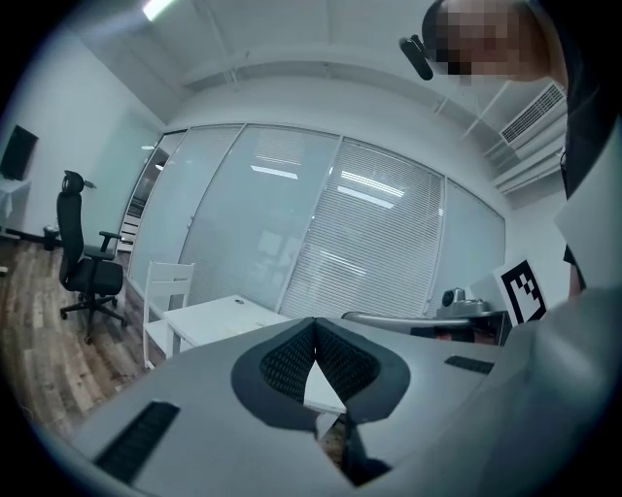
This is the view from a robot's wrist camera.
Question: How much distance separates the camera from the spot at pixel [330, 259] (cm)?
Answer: 104.6 centimeters

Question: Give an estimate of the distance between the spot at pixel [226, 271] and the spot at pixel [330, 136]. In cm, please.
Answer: 151.7 centimeters

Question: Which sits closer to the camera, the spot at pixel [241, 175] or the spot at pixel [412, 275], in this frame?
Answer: The spot at pixel [412, 275]

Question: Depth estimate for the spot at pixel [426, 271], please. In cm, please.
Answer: 97.3 centimeters

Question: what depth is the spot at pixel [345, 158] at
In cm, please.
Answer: 114.5 centimeters

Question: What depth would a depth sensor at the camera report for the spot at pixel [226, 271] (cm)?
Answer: 107.9 centimeters

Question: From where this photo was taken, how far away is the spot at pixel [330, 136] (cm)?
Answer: 117.9 centimeters

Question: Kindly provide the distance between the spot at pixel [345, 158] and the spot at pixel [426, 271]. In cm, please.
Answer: 114.9 centimeters

